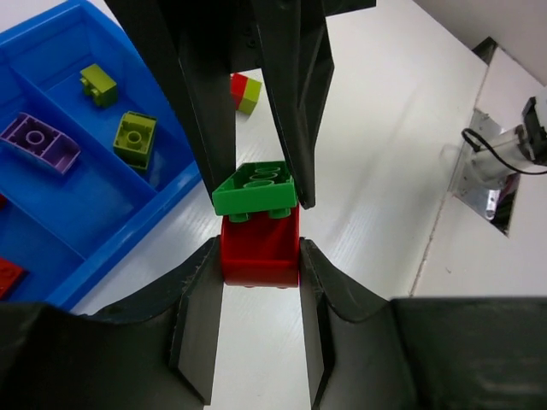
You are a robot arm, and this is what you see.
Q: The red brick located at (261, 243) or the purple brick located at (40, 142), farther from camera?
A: The purple brick
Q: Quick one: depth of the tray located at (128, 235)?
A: 270 mm
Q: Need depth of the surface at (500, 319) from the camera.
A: 32 mm
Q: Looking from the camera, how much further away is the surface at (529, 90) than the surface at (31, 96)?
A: 366 mm
